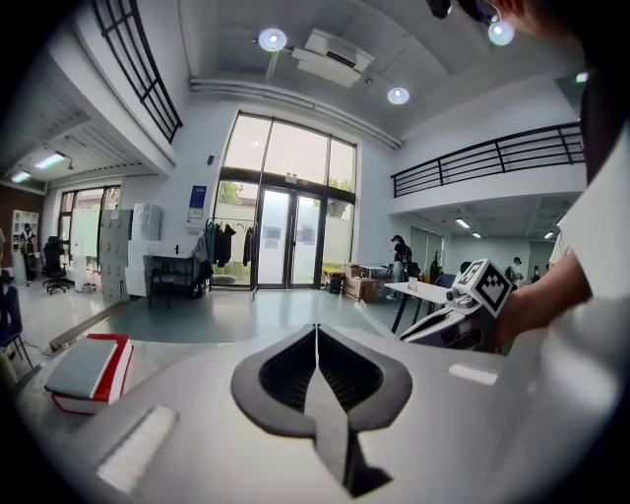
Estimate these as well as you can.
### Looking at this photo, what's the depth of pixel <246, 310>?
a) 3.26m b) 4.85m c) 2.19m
c

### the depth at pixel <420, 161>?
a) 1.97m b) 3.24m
b

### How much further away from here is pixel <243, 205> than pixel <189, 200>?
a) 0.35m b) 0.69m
b

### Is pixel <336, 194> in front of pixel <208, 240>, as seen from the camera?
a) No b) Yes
a

